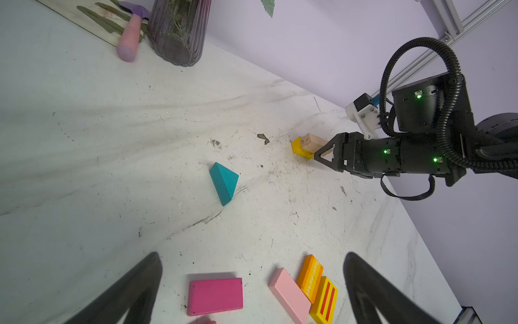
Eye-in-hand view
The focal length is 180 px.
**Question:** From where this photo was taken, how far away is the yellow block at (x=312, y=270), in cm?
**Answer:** ~28.5 centimeters

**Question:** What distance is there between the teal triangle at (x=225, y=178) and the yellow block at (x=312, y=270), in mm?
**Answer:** ~191 millimeters

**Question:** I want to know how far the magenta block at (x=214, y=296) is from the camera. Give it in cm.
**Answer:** ~20.1 centimeters

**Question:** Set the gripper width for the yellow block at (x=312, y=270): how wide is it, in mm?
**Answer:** ~34 millimeters

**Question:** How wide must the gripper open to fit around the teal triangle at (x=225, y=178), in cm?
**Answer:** ~3.8 centimeters

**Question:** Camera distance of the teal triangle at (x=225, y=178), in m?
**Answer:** ~0.266 meters

